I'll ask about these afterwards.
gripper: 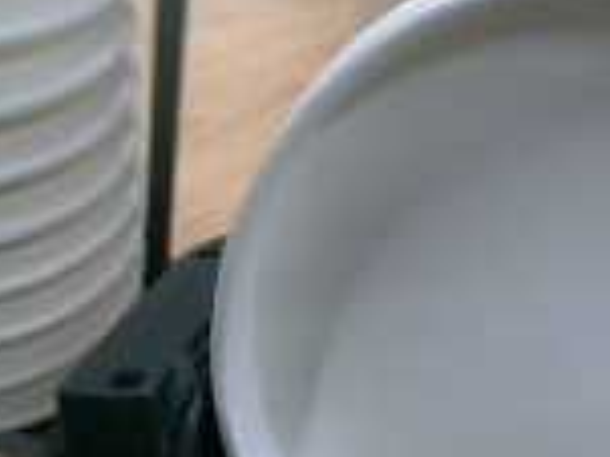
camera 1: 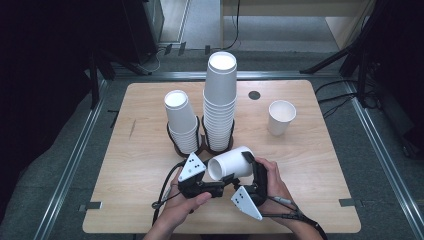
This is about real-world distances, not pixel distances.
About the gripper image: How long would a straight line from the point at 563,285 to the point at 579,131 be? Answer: Approx. 1.4 centimeters
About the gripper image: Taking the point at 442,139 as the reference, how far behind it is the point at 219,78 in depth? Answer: Approx. 29.0 centimeters
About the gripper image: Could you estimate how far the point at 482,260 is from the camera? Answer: Approx. 7.8 centimeters
